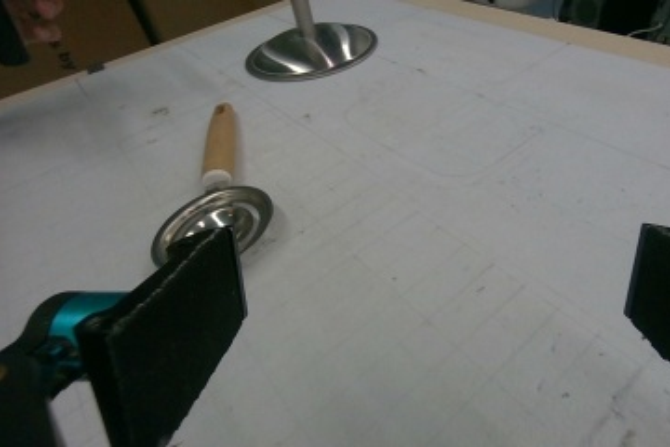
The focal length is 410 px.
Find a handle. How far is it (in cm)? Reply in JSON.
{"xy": [222, 135], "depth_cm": 30.9}
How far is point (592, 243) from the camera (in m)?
0.214
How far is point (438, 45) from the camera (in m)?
0.420
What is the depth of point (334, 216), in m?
0.252
